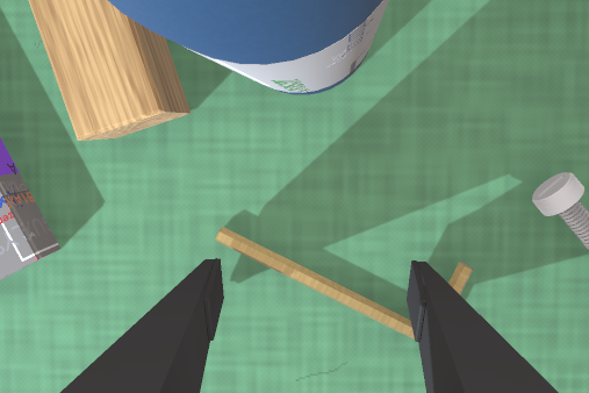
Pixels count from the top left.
up/down in my cam frame to face the block near (100, 54)
Reply in plain English.
Up.
If we only count the gripper's forward direction, how far is the block near (100, 54) from the fingertips? Reply in plain English.
It's 1.1 centimeters.
How far ahead along the tool axis is the point at (13, 109) from the TCP? Reply in plain English.
Approximately 3.1 centimeters.
Quick one: gripper-relative move to the hex key, all three components? Reply in plain English.
0.4 centimeters right, 0.2 centimeters down and 0.1 centimeters back in the hand's frame.
On the wrist camera, does the arm need to shift up or down to be pointed dead at the point at (13, 109)? Reply in plain English.
Up in the wrist-cam view.
Give the lateral move that would center the gripper on the block near (100, 54). Reply in plain English.
Estimate: 6.0 centimeters left.
